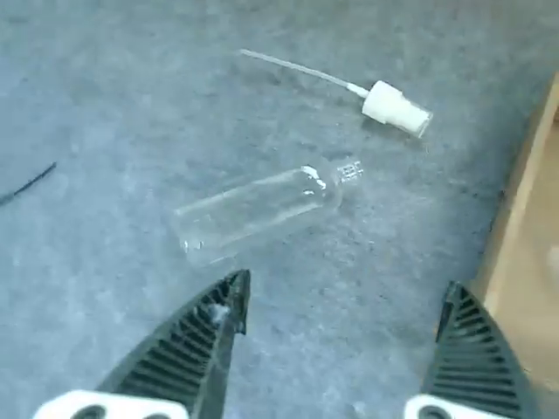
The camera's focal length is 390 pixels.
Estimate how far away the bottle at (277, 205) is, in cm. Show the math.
Real size ~ 12.4 cm
Edges: (179, 241), (360, 175)
Size in pixels = sqrt((360 - 179)**2 + (241 - 175)**2) = 193 px
Depth = focal length * real size / size in pixels = 390 * 12.4 / 193 = 25.1 cm
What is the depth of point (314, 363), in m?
0.217
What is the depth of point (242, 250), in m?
0.245
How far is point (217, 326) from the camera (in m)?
0.095
